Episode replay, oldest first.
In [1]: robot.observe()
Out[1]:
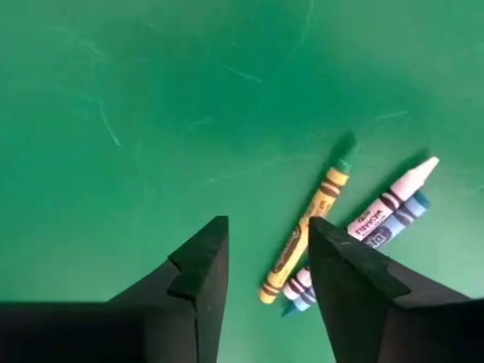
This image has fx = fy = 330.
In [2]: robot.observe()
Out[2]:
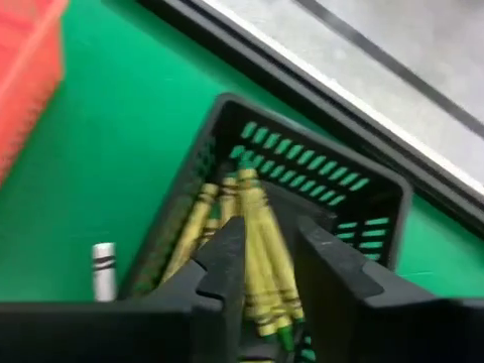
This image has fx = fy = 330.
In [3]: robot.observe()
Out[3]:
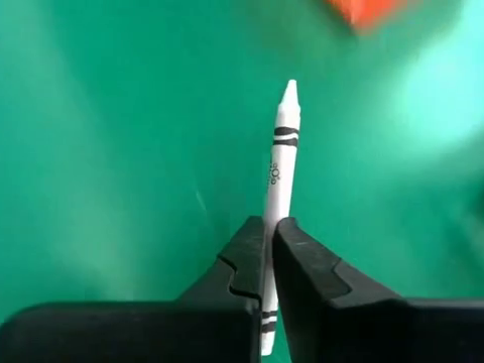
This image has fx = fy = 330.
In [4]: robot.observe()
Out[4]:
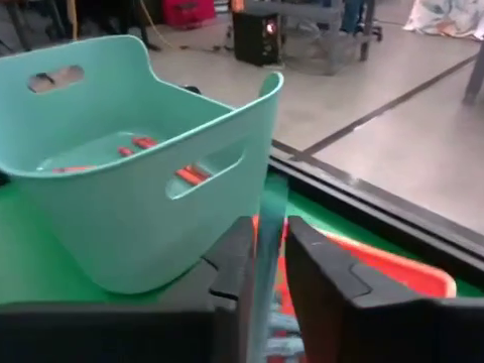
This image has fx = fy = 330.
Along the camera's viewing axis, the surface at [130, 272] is 8 in out.
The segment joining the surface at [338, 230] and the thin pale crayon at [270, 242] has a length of 7 in.
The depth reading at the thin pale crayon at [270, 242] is 4 in.
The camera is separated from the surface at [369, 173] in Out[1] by 5 in.
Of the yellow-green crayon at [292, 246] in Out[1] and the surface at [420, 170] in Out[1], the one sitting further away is the yellow-green crayon at [292, 246] in Out[1].
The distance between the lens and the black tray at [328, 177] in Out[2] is 7 in.
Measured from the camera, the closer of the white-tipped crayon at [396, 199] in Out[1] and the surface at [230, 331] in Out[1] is the white-tipped crayon at [396, 199] in Out[1].
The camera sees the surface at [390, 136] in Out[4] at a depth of 83 in.
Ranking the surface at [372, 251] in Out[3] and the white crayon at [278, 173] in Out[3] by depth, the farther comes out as the surface at [372, 251] in Out[3].
